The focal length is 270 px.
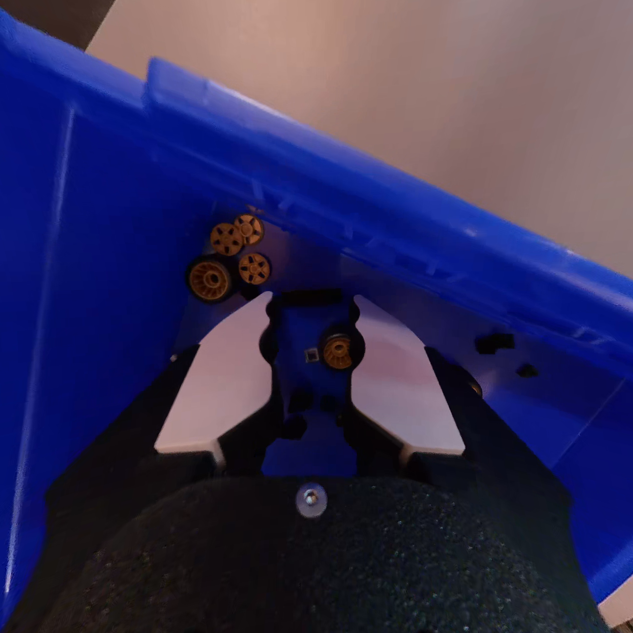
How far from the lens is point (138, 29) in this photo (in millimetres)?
112

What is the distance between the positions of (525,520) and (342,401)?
119mm

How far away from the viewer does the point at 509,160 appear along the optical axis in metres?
0.130

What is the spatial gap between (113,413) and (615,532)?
0.890 feet

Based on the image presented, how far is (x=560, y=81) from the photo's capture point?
0.120 m

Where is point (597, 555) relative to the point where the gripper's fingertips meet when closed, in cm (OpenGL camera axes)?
(16.1, -14.5, -0.8)

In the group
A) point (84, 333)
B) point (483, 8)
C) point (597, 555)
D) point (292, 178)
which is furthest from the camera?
point (597, 555)

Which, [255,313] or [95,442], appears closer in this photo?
[95,442]

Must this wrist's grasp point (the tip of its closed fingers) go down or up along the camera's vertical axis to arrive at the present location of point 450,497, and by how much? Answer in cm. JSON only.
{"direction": "down", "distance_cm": 4.4}

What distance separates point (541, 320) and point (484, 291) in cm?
2.5

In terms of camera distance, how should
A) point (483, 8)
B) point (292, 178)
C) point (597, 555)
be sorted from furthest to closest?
point (597, 555) > point (483, 8) > point (292, 178)

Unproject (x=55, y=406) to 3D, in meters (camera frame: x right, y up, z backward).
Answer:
(-0.085, -0.029, -0.086)

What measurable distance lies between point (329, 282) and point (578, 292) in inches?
4.11

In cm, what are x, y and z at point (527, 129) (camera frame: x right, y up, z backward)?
(10.0, 8.9, -12.6)

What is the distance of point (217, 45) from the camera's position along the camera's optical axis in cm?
11.5

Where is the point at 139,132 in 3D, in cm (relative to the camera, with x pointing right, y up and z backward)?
(-3.8, 4.0, -5.7)

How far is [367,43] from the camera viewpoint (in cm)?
11.5

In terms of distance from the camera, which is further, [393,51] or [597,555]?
[597,555]

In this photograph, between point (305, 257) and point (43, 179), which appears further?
point (305, 257)

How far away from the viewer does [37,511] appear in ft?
0.321

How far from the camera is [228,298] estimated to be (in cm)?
14.4

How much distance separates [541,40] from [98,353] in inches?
8.76

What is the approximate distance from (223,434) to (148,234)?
0.075 metres

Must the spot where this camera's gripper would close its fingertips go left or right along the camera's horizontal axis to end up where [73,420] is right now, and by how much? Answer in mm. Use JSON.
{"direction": "left", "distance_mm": 88}

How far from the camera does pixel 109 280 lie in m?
0.086

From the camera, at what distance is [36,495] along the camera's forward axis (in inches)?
3.71

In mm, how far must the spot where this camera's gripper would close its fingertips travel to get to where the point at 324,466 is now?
118
